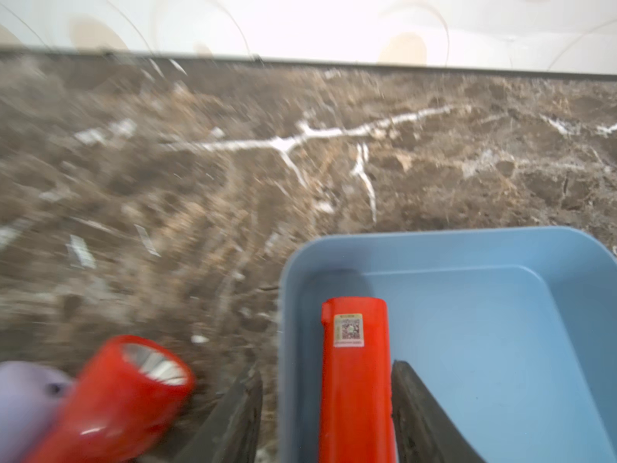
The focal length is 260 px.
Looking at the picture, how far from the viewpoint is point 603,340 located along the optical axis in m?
0.137

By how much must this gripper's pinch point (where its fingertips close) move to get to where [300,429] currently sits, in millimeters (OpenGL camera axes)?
(-10, -50, -46)

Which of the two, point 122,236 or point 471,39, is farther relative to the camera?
point 471,39

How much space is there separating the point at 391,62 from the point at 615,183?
9.24 inches

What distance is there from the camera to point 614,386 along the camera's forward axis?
0.426 ft

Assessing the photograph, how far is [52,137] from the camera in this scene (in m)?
0.229

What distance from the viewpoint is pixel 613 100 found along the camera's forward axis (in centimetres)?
24.0

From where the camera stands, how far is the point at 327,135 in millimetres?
226

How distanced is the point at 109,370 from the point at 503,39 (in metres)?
0.417

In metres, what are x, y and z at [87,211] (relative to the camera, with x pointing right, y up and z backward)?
(-0.160, 0.014, -0.201)

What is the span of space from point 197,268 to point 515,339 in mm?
210

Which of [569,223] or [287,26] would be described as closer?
[569,223]

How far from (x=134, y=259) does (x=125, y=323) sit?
1.55 inches

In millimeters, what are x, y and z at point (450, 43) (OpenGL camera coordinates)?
(157, 193, -275)

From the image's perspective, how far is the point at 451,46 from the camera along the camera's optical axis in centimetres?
27.7

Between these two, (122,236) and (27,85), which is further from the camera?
(27,85)

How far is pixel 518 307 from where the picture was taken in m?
0.162

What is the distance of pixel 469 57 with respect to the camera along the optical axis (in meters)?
0.282

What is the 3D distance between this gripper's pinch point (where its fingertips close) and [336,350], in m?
0.036

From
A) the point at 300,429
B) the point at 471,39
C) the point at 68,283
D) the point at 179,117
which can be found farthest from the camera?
the point at 471,39

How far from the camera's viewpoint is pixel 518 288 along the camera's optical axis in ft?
0.549

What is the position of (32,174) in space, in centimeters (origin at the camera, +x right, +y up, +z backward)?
(-21.2, 4.1, -21.4)

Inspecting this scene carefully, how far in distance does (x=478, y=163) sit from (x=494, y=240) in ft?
0.304

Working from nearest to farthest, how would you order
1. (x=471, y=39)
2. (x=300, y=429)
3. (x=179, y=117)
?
(x=300, y=429) < (x=179, y=117) < (x=471, y=39)

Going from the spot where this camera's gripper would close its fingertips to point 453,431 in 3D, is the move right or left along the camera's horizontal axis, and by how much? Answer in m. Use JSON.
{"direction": "right", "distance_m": 0.030}

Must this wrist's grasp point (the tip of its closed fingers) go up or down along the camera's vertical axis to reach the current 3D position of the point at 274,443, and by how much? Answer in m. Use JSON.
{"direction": "down", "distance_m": 0.057}

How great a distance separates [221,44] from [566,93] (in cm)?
36.3
